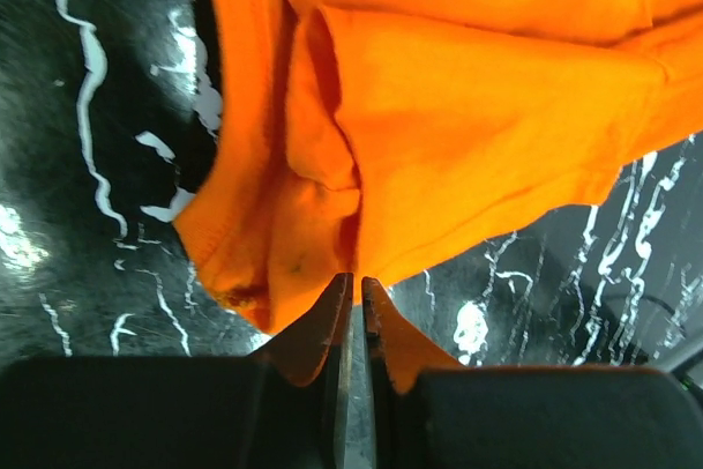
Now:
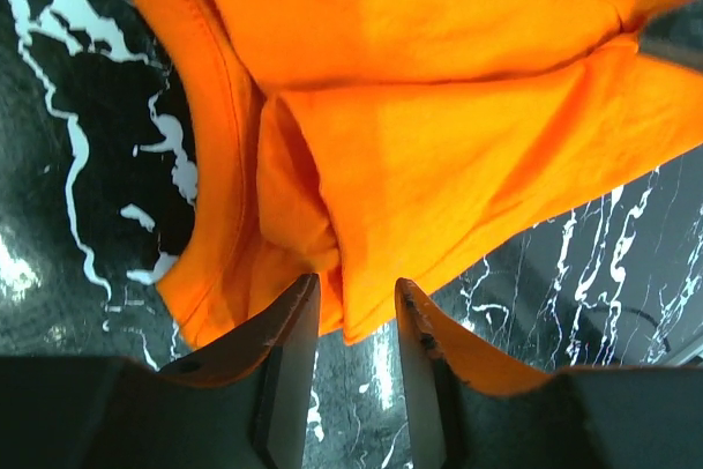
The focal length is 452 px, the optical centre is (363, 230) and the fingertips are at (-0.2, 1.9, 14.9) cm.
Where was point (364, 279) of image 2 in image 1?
[380, 230]
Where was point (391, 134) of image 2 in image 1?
[424, 76]
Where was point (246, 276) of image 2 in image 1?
[268, 217]
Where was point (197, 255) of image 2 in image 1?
[218, 190]
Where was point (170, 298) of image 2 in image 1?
[187, 238]
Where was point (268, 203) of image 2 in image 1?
[297, 134]
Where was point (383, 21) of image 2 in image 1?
out of view
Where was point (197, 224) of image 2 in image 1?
[219, 155]
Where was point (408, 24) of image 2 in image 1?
out of view
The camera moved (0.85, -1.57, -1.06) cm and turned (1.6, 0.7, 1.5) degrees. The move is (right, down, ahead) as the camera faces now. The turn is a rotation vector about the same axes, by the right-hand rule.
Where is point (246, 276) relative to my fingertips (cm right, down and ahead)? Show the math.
Match in image 1: (268, 217)
Lens distortion: small
Without the rotation = (268, 217) rotated by (-1.6, -0.7, -1.5) degrees = (262, 232)
Parallax in y = 232 - 276 = -44 px
Pixels from centre = 232 - 230 = 2 px
Depth = (focal length * move down - pixels from centre * move ahead) / parallax = (452 * (-1.57) - 2 * (-1.06)) / (-44) = (-709.64 - (-2.12)) / (-44) = -707.52 / (-44) = 16.1 cm
Right of the camera = (x - centre x) * depth / focal length = (246 - 363) * 16.1 / 452 = -4.2 cm
Down from the camera = (y - centre y) * depth / focal length = (276 - 230) * 16.1 / 452 = 1.6 cm
Offset = (right, down, depth) - fingertips = (-4.2, 1.6, 16.1) - (-0.2, 1.9, 14.9) = (-4.0, -0.3, 1.2) cm
Between the fingers? maybe
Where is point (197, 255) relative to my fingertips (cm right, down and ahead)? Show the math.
Match in image 1: (218, 190)
Lens distortion: small
Without the rotation = (218, 190) rotated by (-1.6, -0.7, -1.5) degrees = (211, 206)
Parallax in y = 206 - 255 = -49 px
Pixels from centre = 206 - 230 = -24 px
Depth = (focal length * move down - pixels from centre * move ahead) / parallax = (452 * (-1.57) - (-24) * (-1.06)) / (-49) = (-709.64 - 25.44) / (-49) = -735.08 / (-49) = 15.0 cm
Right of the camera = (x - centre x) * depth / focal length = (197 - 363) * 15.0 / 452 = -5.5 cm
Down from the camera = (y - centre y) * depth / focal length = (255 - 230) * 15.0 / 452 = 0.8 cm
Offset = (right, down, depth) - fingertips = (-5.5, 0.8, 15.0) - (-0.2, 1.9, 14.9) = (-5.3, -1.1, 0.1) cm
Between the fingers? no
